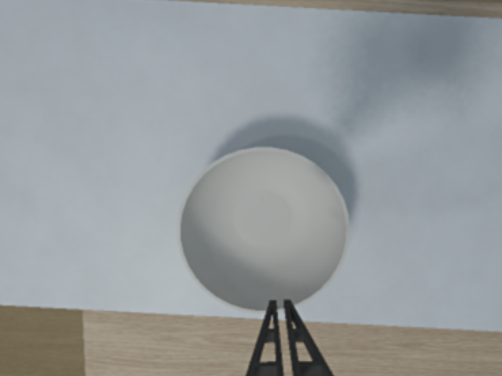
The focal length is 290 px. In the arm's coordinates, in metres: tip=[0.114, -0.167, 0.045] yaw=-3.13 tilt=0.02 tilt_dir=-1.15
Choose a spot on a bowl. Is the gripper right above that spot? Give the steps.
Bowl: pixel (263, 230)
Where the gripper would land: (271, 224)
Offset right in the image: about -0.008 m
Offset up in the image: about -0.006 m
Image right, in the arm's axes = (cos(yaw), sin(yaw)) = (cos(-3.13), sin(-3.13)) = (-1.000, -0.012)
Image up, in the arm's axes = (-sin(yaw), cos(yaw)) = (0.012, -1.000)
Move = offset right * image right + offset up * image up = -0.008 * (-1.000, -0.012) + (-0.006) * (0.012, -1.000) = (0.008, 0.006) m
New position = tip + move = (0.114, -0.167) + (0.008, 0.006) = (0.122, -0.161) m
Distance to move = sqrt(0.008^2 + 0.006^2) = 0.010 m
Lined up (within 0.02 m)? 0.010 < 0.02, so yes
